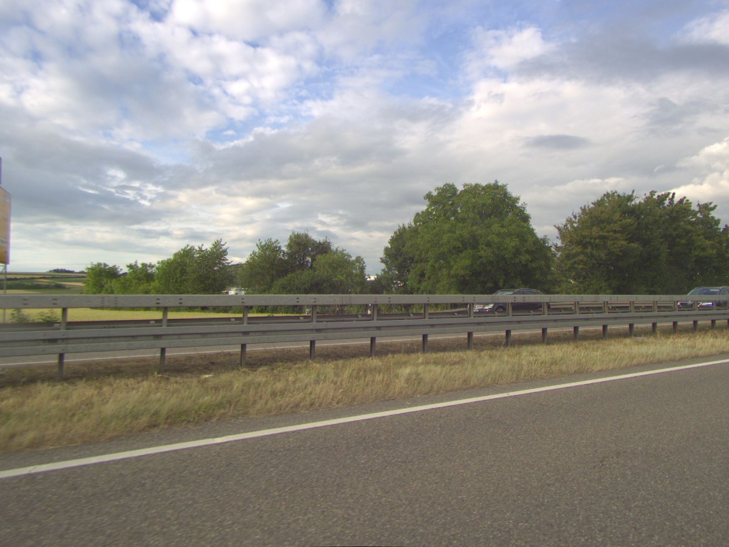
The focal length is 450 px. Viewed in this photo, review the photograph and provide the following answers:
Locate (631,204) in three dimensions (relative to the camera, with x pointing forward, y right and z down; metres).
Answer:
(35.44, 21.04, -5.17)

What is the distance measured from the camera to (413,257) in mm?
42627

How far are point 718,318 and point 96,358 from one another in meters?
21.7

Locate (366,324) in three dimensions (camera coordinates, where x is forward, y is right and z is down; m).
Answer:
(8.70, 0.03, 0.94)

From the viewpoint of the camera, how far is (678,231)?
37256mm

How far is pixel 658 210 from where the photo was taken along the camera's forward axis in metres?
36.0

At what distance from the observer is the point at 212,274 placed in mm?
66106

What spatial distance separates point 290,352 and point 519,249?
28.0 m

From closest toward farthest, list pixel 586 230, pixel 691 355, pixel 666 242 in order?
pixel 691 355 < pixel 586 230 < pixel 666 242

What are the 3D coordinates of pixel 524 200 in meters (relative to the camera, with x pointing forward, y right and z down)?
(39.08, 13.93, -6.08)

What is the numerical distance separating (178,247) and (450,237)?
53933mm

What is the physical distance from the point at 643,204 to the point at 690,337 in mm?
28617

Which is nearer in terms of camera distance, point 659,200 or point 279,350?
point 279,350

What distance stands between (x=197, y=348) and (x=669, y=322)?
15.1m

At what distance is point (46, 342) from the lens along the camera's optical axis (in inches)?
238

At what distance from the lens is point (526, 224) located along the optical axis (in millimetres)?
34221

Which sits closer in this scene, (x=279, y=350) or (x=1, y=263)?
(x=279, y=350)

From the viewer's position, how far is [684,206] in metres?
38.2

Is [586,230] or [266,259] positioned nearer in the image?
[586,230]

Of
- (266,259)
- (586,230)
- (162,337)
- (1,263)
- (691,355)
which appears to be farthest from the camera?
(266,259)

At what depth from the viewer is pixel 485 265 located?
34.2m

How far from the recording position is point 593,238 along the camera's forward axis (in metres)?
31.7

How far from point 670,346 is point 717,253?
1678 inches
